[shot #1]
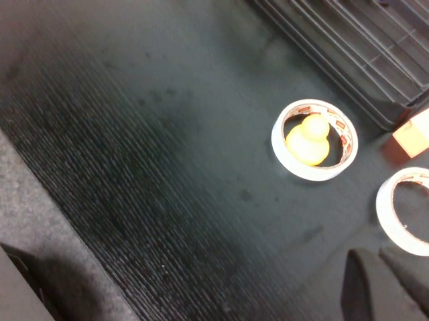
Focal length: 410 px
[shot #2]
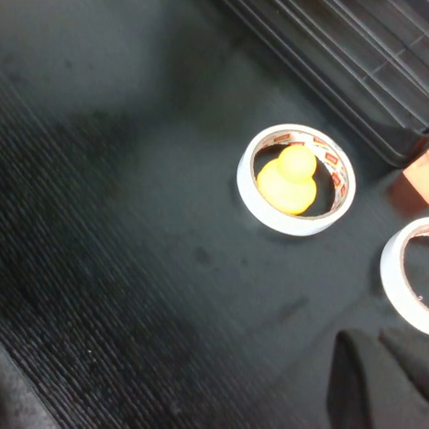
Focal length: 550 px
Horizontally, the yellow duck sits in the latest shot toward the right.
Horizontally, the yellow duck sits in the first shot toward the right.
